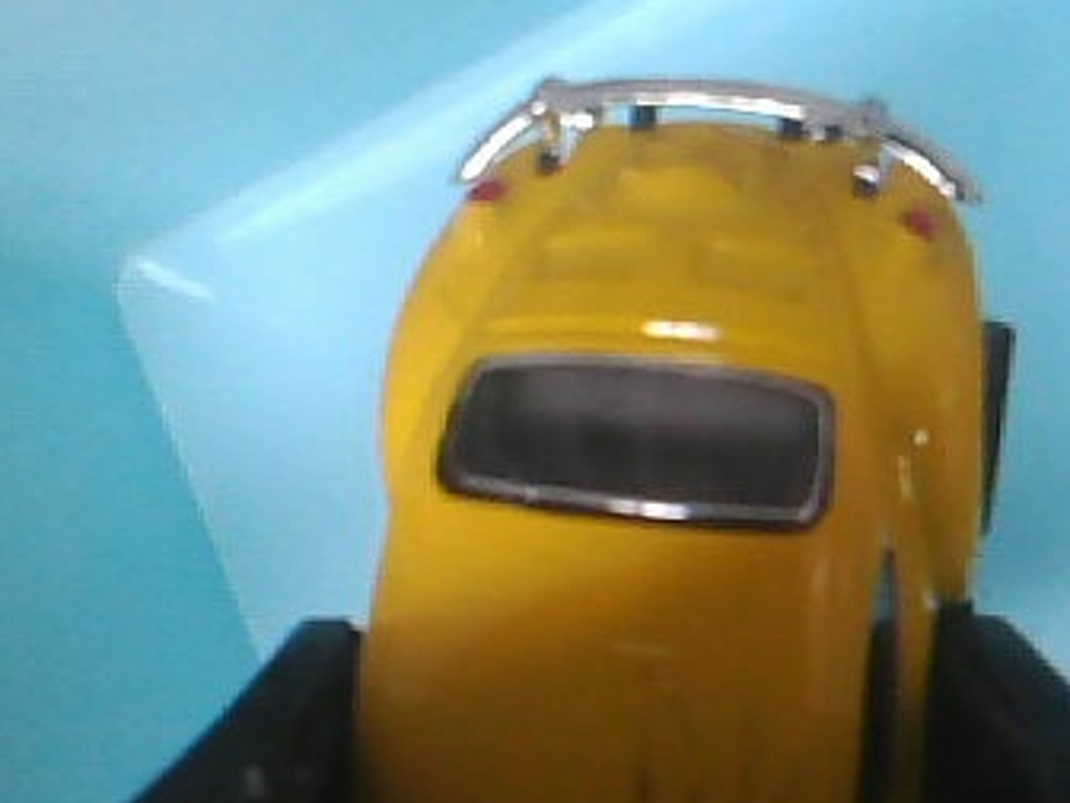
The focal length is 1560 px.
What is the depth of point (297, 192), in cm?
32.8
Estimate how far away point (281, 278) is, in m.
0.325
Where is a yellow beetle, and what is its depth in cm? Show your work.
Pixel: (686, 374)
Edges: (372, 624), (928, 668)
Span in the image = sqrt((928 - 372)^2 + (668 - 624)^2) = 558 px
Real span ≈ 3.8 cm
Distance from the camera = focal length * real span / span in the image = 1560 * 3.8 / 558 = 10.6 cm
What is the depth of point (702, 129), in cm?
12.3
